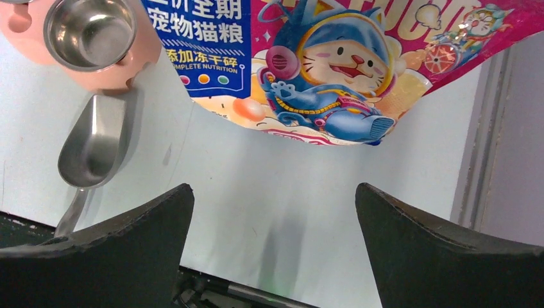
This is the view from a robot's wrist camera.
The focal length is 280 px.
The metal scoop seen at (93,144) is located 39.2 cm from the end effector's fingertips.
